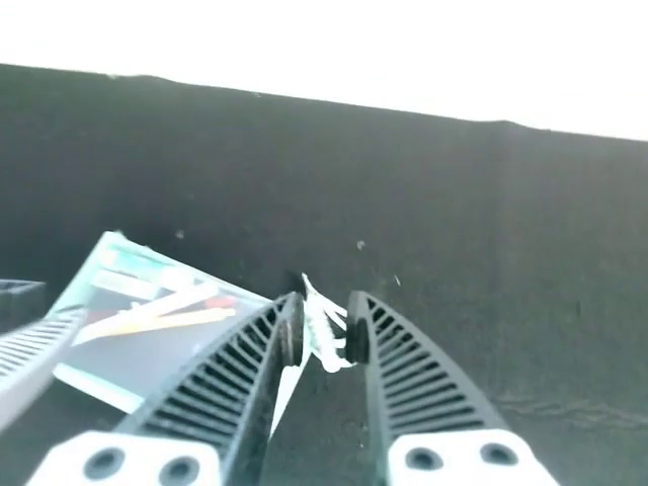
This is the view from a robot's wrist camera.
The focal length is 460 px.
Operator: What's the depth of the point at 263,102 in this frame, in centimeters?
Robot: 54.2 cm.
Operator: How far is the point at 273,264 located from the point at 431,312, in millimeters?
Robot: 151 mm.
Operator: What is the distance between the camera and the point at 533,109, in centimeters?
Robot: 52.4 cm.
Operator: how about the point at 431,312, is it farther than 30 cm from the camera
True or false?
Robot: True.
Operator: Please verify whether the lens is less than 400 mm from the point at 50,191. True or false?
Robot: False.
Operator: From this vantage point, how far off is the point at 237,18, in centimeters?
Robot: 52.4 cm.
